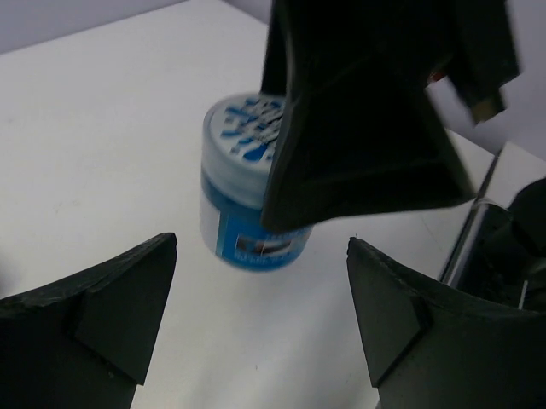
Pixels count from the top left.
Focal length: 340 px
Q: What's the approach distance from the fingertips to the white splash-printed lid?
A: About 41 millimetres.
